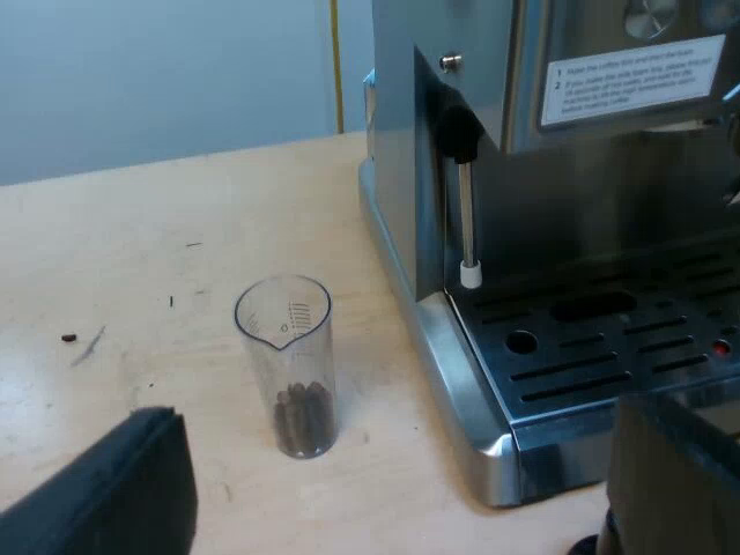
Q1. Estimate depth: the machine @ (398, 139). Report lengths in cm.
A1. 42.9 cm

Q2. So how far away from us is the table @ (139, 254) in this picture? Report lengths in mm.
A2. 581 mm

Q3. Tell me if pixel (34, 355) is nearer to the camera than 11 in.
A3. Nope

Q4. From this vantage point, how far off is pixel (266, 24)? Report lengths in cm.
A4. 106.4 cm

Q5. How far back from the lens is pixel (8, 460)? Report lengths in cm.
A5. 44.1 cm

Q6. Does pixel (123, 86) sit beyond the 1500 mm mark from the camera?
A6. Nope

